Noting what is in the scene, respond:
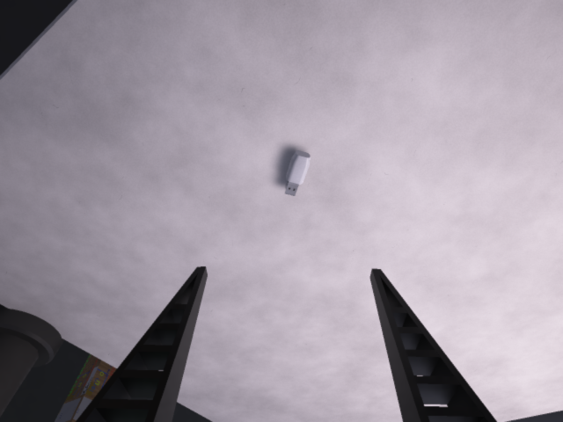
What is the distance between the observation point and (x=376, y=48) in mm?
190

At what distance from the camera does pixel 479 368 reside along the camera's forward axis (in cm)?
40.4

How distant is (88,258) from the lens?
0.298 m

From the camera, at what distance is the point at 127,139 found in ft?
0.745

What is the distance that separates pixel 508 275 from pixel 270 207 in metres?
0.237

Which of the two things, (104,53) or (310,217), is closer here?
(104,53)

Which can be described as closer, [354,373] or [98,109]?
[98,109]

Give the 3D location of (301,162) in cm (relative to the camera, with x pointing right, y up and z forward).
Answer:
(1.4, 3.4, 22.4)

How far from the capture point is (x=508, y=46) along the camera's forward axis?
0.619ft

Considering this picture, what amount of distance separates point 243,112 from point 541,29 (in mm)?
182

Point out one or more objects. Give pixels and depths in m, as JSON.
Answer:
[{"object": "plug", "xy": [296, 171], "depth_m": 0.228}]

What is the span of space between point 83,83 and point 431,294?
34.5 centimetres

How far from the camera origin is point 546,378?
0.416m

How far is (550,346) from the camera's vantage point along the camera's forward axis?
1.223ft

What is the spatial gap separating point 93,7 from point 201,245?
18.4 centimetres

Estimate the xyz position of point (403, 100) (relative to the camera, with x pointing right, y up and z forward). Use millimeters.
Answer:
(79, 72, 208)

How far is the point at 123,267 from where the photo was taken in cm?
30.5

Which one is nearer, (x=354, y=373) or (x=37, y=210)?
(x=37, y=210)
